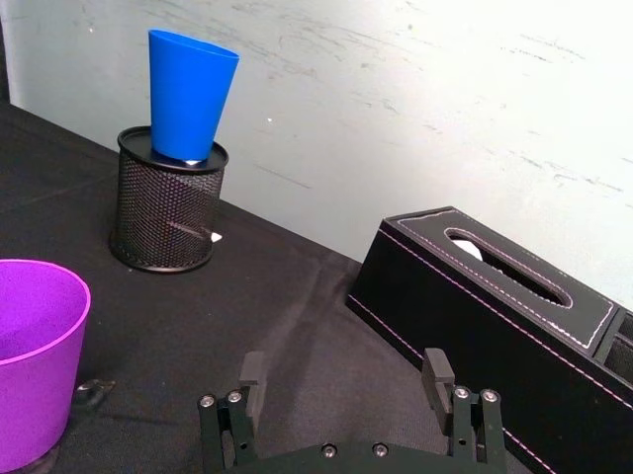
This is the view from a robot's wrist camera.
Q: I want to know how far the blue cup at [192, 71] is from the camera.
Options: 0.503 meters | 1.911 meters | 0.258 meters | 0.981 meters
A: 0.258 meters
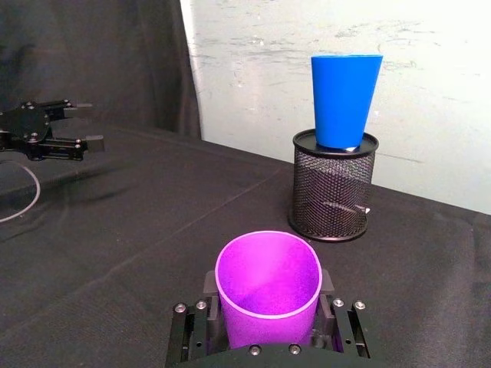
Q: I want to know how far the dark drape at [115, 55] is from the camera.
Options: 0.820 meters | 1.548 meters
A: 0.820 meters
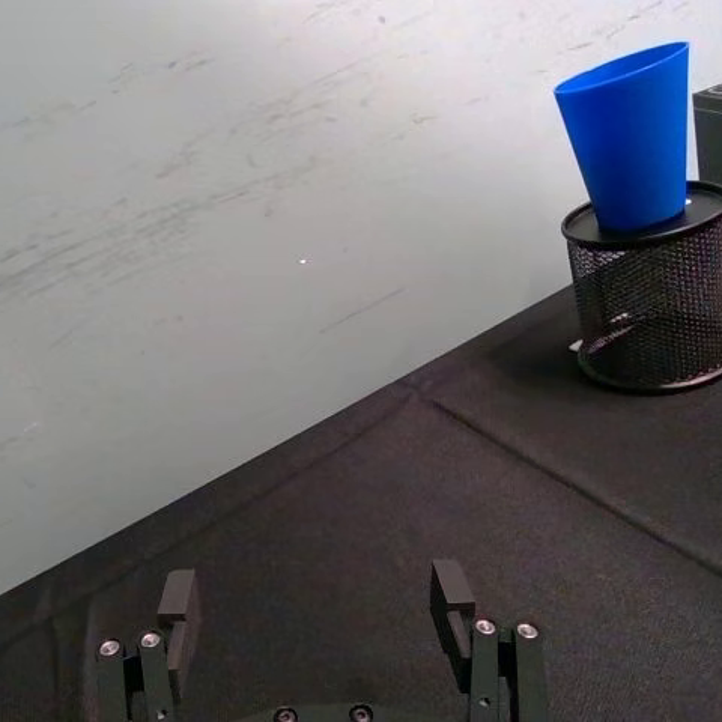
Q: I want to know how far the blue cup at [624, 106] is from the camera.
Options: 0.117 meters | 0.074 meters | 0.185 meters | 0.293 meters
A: 0.293 meters
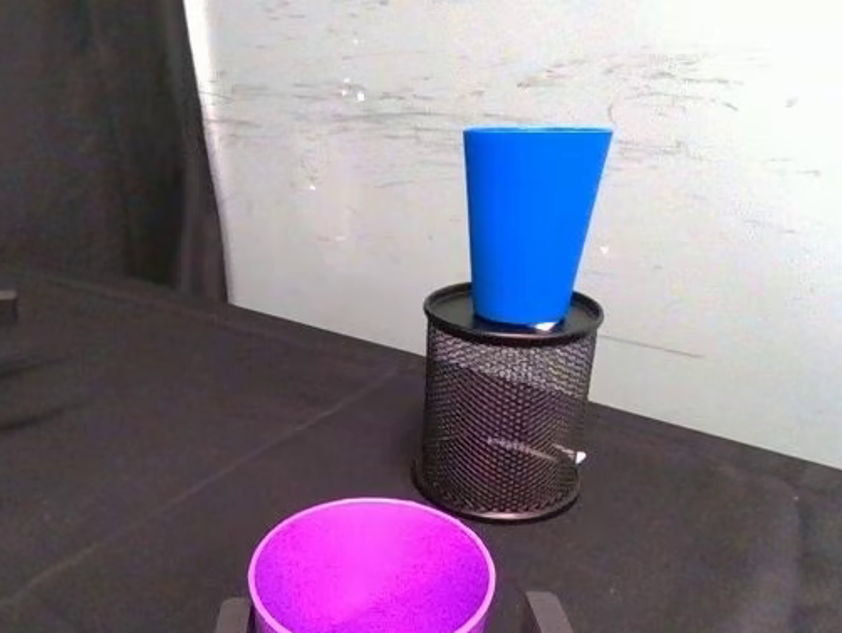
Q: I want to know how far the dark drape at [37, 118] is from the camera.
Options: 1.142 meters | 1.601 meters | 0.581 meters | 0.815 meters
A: 0.815 meters
